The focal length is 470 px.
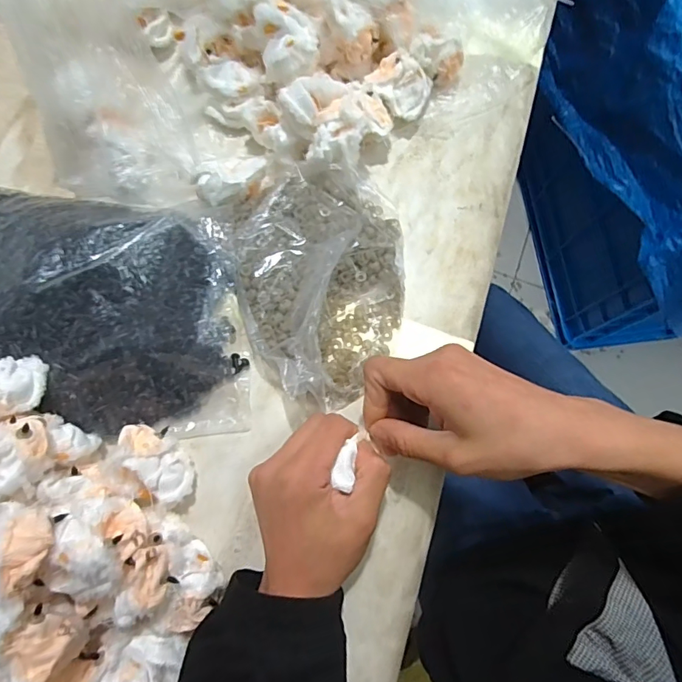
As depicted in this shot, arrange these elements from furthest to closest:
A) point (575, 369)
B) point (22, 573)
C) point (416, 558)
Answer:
point (575, 369), point (416, 558), point (22, 573)

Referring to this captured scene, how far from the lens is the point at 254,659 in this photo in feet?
0.881

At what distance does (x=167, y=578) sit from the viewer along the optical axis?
11.61 inches

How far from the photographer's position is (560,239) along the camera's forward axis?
1049 millimetres

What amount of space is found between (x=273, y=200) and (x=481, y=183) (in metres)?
0.181

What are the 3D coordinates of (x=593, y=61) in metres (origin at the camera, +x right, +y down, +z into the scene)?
(0.450, -0.499, 0.835)

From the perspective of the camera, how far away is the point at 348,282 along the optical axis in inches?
14.89

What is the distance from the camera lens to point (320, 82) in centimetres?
37.2

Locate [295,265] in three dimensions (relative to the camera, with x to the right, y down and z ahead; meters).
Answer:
(-0.037, -0.060, 0.373)

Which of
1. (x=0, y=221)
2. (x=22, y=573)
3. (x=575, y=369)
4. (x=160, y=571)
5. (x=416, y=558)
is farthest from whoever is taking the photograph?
(x=575, y=369)

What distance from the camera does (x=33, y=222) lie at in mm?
362

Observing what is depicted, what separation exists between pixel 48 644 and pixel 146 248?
25.6cm

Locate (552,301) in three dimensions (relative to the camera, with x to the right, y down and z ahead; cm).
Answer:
(49.6, -9.4, 110.0)

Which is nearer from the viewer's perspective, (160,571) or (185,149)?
(160,571)

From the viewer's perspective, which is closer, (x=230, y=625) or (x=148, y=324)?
(x=230, y=625)

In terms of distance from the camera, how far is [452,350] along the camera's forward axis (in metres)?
0.290

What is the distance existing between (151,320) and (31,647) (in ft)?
0.688

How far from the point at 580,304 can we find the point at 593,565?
2.431ft

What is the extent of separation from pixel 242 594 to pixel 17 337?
0.238 m

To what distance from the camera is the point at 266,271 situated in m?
0.369

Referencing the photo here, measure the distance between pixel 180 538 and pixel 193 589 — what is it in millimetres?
33

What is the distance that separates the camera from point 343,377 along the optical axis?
1.189 ft

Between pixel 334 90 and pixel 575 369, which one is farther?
pixel 575 369
